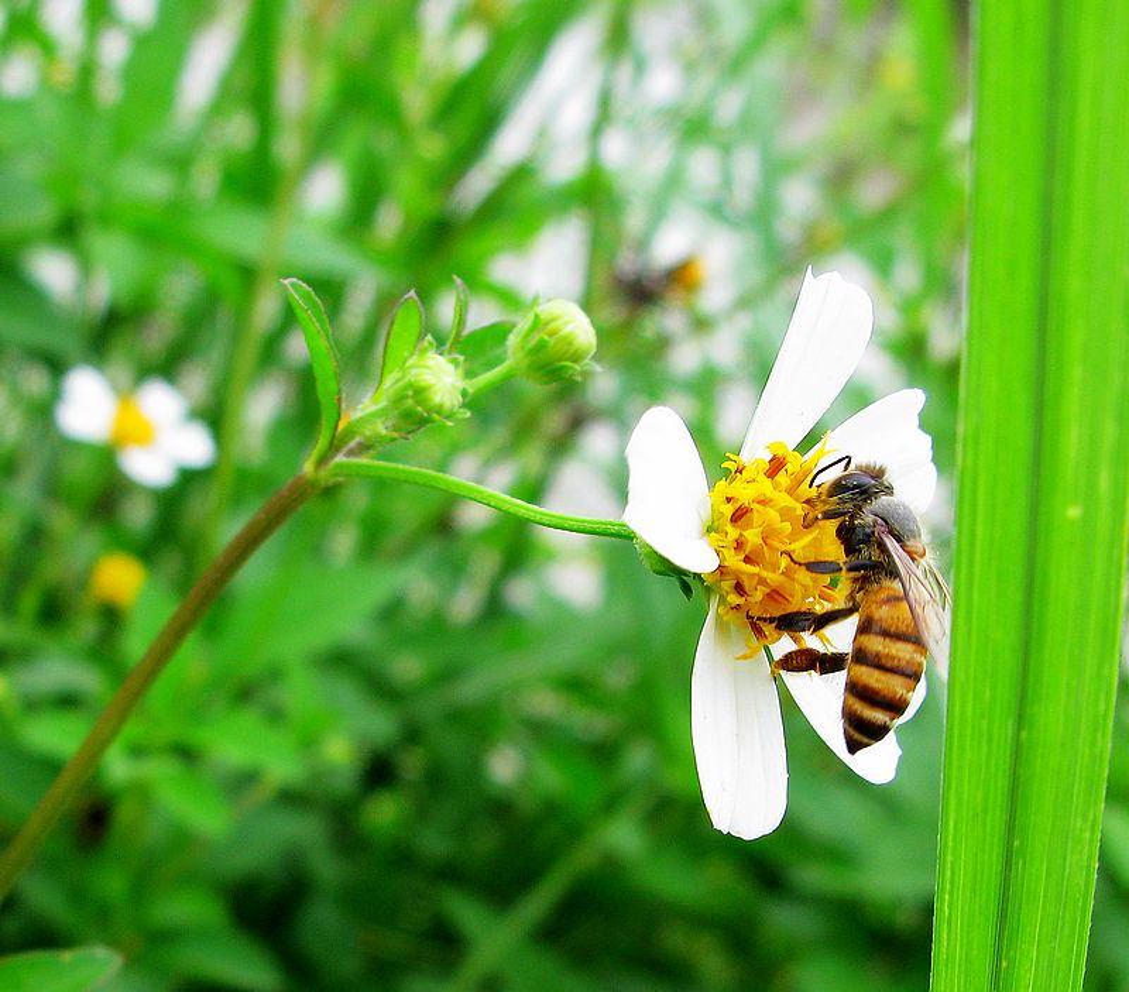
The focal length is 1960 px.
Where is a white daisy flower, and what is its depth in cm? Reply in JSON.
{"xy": [768, 549], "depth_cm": 8.7}
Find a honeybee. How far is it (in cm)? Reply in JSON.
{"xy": [877, 603], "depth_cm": 9.2}
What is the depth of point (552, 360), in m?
0.085
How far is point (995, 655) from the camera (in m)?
0.068
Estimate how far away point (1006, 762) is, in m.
0.068
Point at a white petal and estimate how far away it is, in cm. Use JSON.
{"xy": [735, 733], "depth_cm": 8.2}
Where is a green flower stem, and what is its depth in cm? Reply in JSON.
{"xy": [480, 496], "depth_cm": 7.5}
